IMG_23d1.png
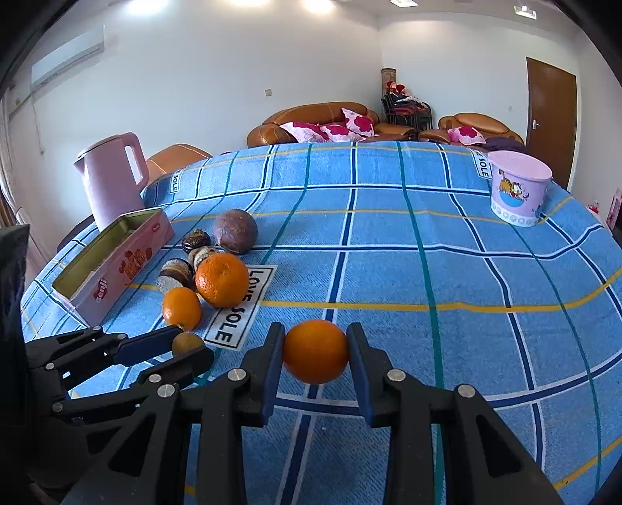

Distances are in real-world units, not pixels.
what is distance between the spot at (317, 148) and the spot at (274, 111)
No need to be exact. 2549mm
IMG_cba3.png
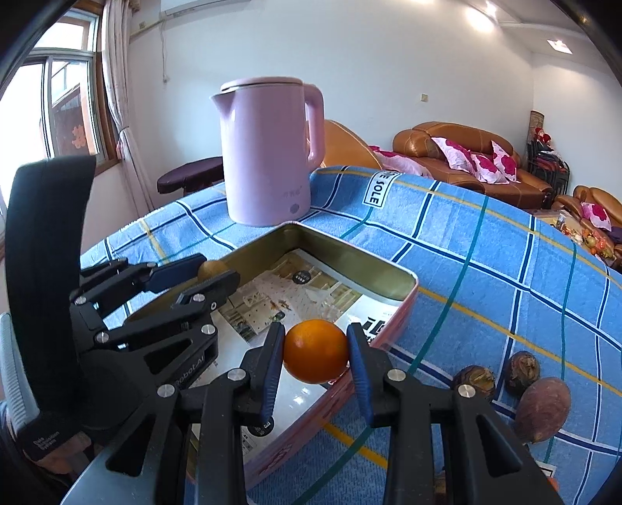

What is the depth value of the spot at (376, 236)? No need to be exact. 300mm
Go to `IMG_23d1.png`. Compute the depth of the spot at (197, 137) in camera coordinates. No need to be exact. 1900mm
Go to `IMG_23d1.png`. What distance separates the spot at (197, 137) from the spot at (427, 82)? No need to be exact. 3561mm
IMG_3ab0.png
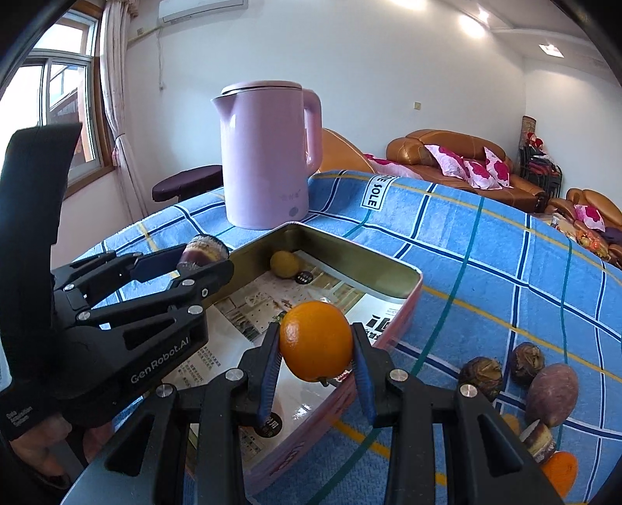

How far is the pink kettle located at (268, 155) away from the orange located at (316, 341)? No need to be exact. 266mm
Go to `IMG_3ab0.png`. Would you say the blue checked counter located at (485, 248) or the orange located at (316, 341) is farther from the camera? the blue checked counter
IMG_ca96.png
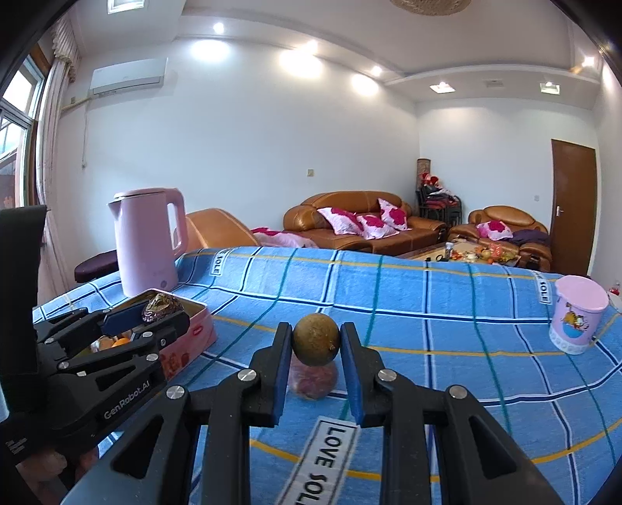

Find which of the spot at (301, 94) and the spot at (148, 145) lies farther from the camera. the spot at (301, 94)
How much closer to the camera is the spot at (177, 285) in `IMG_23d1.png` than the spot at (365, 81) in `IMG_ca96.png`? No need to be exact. 2567mm
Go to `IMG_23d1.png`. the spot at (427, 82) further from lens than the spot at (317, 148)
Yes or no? yes
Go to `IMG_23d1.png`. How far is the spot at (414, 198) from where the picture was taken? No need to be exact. 307mm
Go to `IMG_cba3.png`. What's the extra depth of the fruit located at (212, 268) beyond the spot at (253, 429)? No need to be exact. 39mm
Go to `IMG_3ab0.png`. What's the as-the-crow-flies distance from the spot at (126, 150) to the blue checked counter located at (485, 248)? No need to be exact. 2136mm
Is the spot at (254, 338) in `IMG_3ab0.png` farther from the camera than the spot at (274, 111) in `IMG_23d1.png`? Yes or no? no
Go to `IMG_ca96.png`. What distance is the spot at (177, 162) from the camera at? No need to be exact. 1803mm
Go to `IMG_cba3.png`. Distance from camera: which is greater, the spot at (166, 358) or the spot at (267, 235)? the spot at (267, 235)
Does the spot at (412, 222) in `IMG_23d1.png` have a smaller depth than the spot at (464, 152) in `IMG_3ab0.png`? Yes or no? yes
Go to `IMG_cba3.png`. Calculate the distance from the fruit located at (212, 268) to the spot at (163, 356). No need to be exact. 90mm
